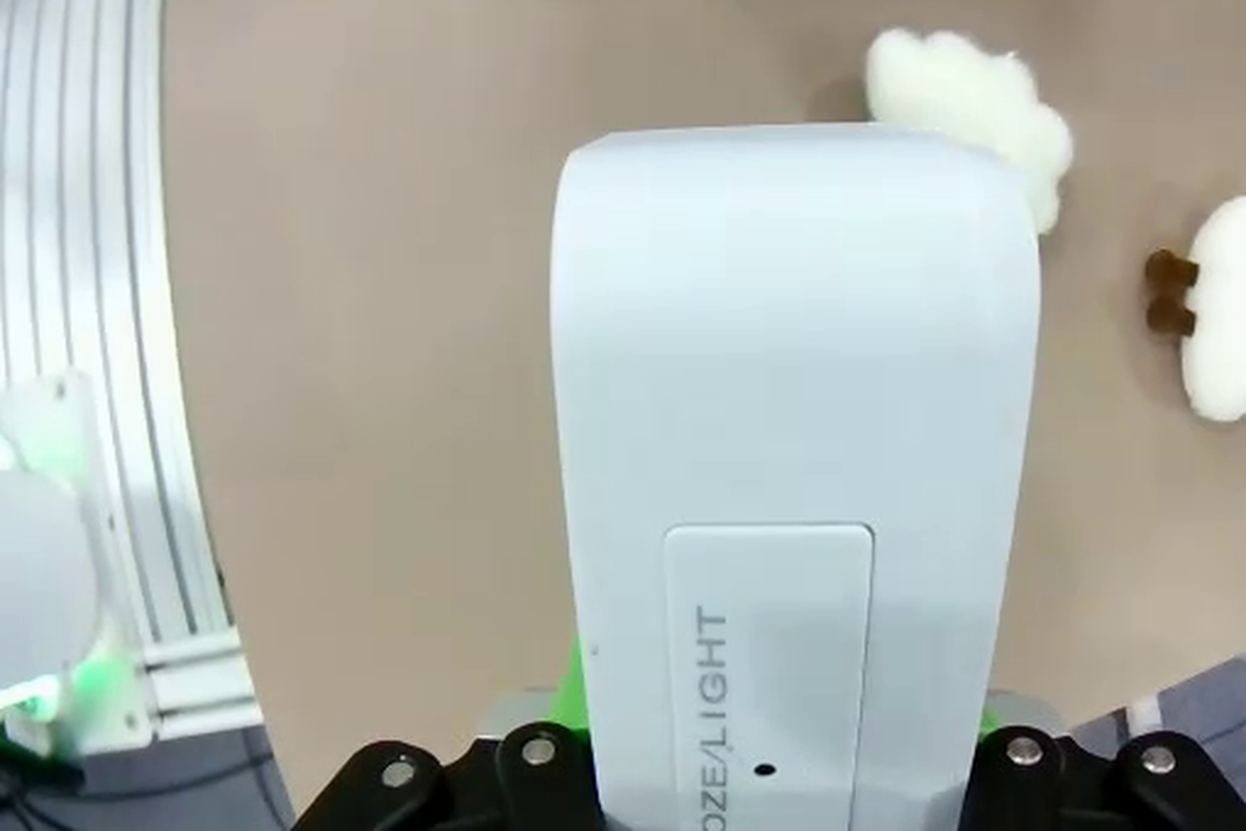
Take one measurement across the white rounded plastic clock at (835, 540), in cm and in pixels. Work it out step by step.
True size: about 4.3 cm
Edges: (570, 549), (1012, 535)
Apparent size = sqrt((1012 - 570)^2 + (549 - 535)^2) = 442 px
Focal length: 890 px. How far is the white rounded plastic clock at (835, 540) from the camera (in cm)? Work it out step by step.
Depth = focal length * true size / apparent size = 890 * 4.3 / 442 = 8.7 cm
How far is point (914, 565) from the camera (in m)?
0.084
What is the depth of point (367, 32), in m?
0.351
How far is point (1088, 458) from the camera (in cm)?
37.2
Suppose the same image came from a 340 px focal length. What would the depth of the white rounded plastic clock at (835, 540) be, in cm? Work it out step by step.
Depth = focal length * true size / apparent size = 340 * 4.3 / 442 = 3.3 cm
